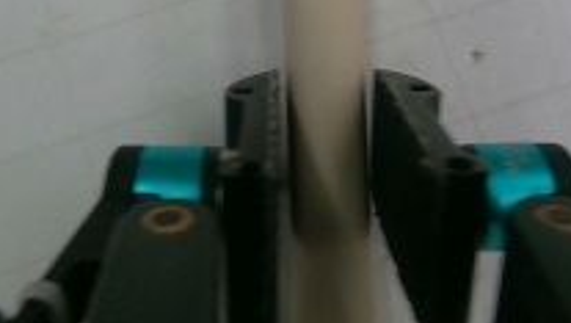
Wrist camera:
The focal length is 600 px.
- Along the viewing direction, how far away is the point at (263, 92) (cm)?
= 8.9
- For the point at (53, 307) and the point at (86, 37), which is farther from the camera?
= point at (86, 37)
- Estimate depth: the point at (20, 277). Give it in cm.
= 11.0
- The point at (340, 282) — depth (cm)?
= 9.2
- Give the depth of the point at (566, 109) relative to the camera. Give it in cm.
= 11.4
